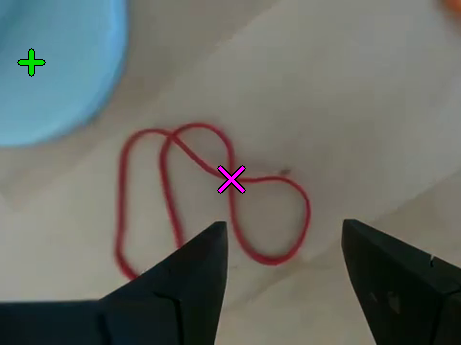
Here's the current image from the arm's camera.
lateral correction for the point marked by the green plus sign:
Left
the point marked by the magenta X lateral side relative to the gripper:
Left
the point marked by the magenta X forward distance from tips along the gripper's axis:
2.8 cm
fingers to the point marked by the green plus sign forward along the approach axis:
3.3 cm
